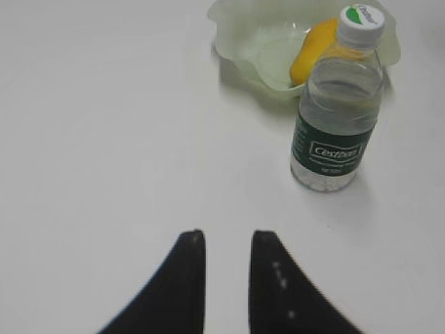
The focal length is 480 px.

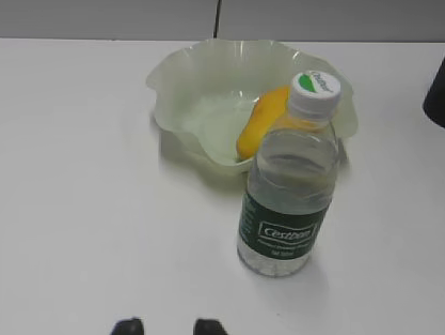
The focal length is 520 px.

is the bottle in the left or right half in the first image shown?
right
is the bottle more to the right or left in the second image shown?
right
